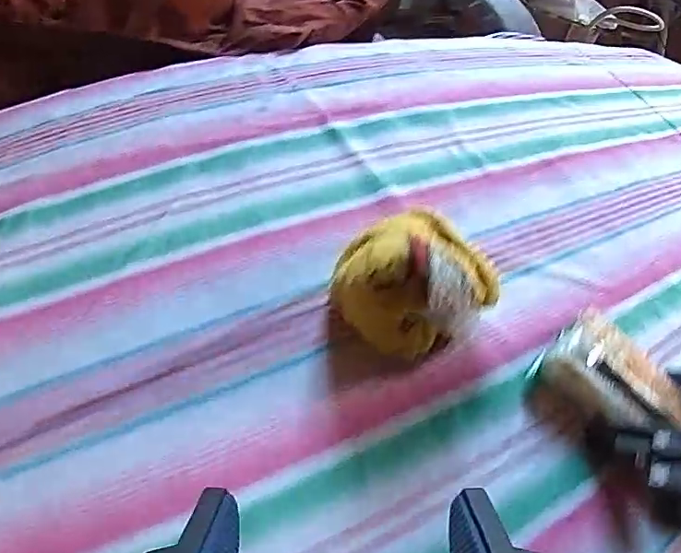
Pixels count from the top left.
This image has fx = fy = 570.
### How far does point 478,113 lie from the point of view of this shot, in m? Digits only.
0.383

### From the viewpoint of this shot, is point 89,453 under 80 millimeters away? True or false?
false

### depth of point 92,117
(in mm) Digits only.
315

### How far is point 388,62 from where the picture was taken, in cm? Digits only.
41.0

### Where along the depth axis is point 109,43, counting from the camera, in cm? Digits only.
38.3

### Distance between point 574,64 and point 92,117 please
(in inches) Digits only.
16.6

